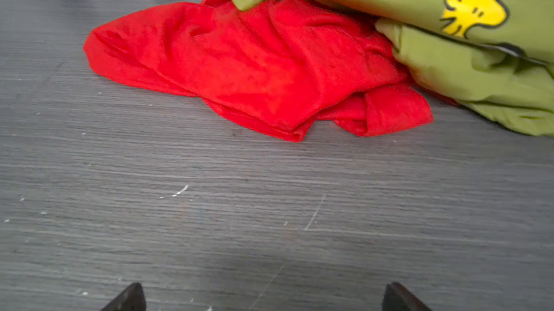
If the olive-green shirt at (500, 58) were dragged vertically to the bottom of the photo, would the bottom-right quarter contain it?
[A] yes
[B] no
A
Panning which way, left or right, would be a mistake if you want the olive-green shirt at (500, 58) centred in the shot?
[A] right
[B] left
B
